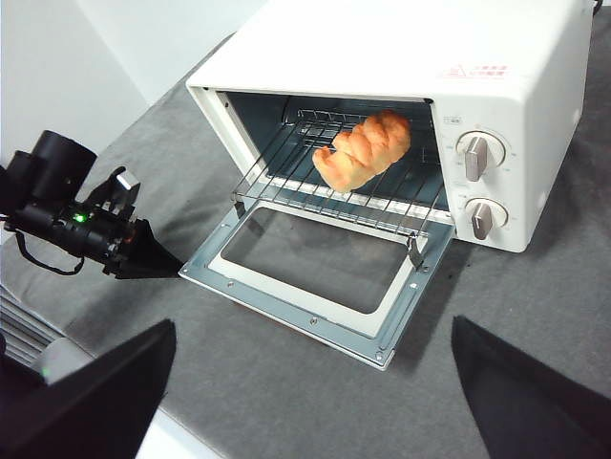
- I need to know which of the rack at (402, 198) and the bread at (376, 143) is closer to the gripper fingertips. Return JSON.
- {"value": "bread"}
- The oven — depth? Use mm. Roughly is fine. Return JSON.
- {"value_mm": 508}
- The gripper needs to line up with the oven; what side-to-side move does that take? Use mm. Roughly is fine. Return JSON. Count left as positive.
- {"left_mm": -27}
